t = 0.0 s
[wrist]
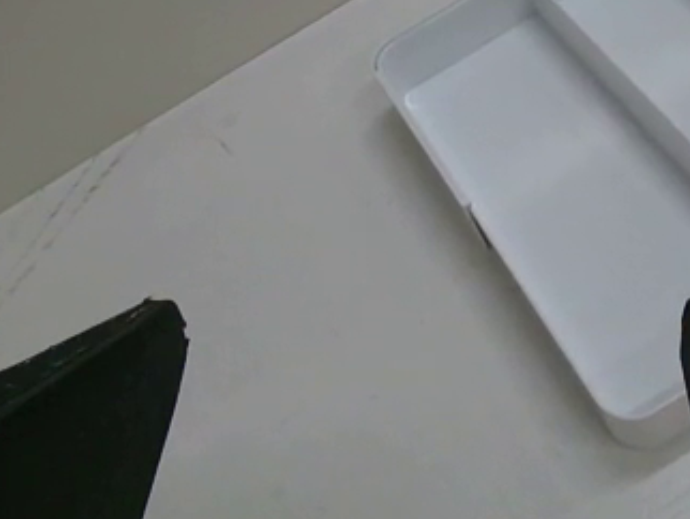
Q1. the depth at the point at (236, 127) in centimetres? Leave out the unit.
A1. 55

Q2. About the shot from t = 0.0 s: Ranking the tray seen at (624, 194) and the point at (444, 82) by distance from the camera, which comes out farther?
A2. point at (444, 82)

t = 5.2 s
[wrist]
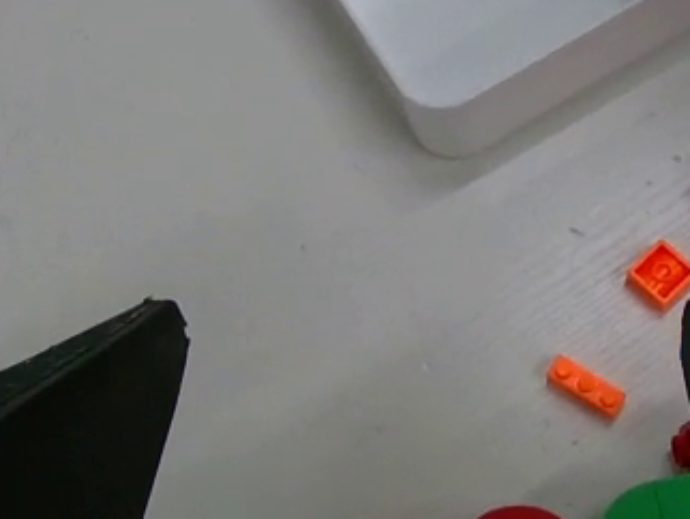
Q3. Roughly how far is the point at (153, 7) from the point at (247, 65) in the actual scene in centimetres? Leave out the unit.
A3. 5

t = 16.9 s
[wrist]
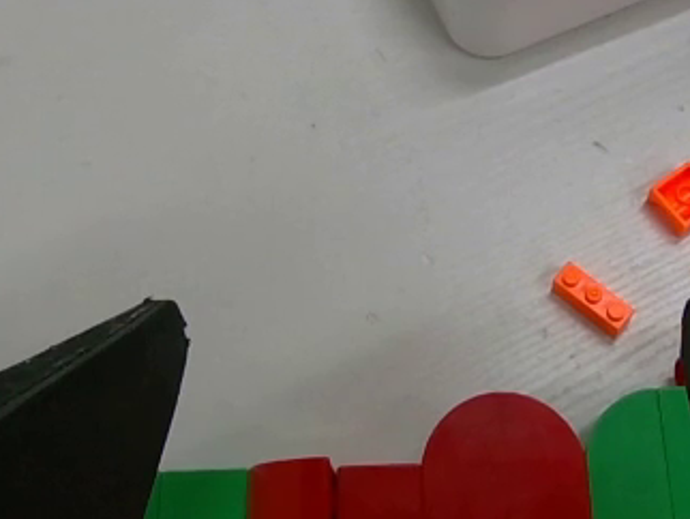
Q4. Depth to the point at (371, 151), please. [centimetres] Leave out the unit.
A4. 27

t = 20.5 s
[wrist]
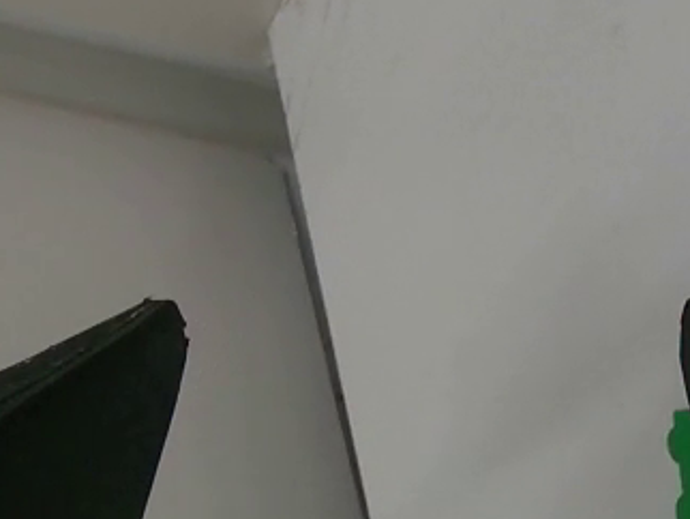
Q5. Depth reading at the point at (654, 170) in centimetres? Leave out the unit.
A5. 28

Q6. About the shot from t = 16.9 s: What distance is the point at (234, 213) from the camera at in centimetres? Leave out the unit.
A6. 27

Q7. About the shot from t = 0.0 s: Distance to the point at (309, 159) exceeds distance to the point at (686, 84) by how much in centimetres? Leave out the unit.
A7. 9

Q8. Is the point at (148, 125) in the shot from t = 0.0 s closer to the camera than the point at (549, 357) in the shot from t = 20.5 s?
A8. No

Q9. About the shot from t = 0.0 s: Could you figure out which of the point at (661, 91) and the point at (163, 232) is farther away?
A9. point at (163, 232)

